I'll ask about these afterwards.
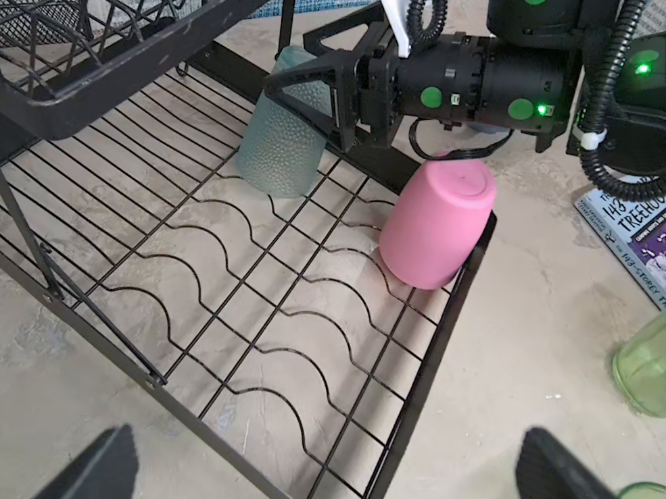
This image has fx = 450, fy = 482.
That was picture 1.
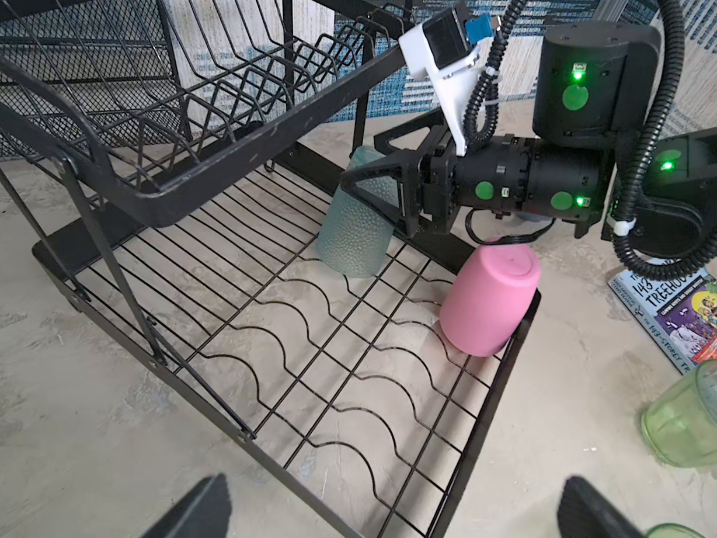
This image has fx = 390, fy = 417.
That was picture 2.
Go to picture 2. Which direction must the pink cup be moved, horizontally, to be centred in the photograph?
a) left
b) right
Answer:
a) left
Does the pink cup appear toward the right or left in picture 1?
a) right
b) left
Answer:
a) right
